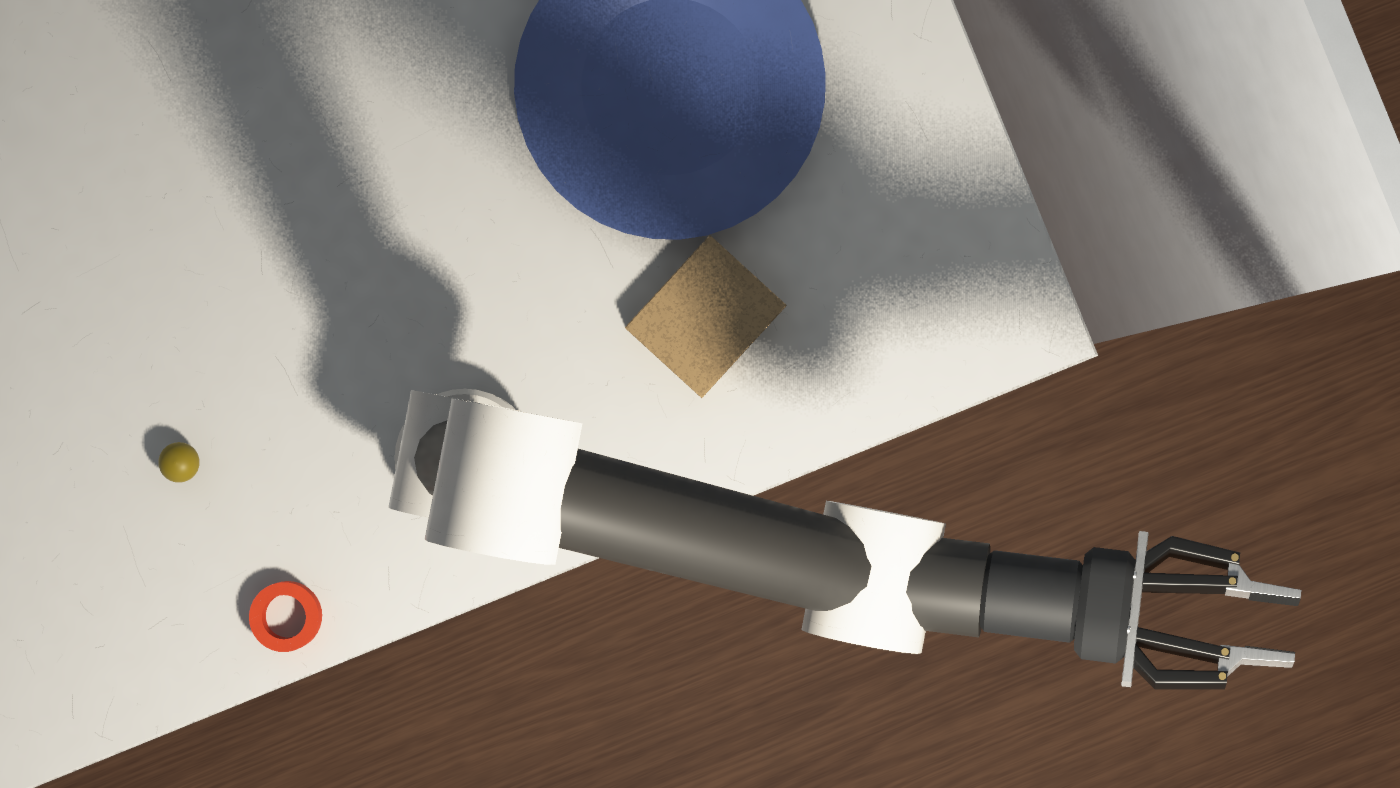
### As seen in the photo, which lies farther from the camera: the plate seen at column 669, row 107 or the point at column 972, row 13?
My answer is the point at column 972, row 13.

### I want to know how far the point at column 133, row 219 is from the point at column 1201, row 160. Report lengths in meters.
Roughly 0.79 m in a straight line.

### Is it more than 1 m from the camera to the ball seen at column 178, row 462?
Yes.

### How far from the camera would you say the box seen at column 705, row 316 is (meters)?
Close to 1.98 m.

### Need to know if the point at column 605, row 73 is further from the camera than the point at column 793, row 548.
Yes.

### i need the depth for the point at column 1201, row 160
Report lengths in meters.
Its depth is about 2.03 m.

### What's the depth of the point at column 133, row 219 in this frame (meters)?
The camera is 2.01 m from the point at column 133, row 219.

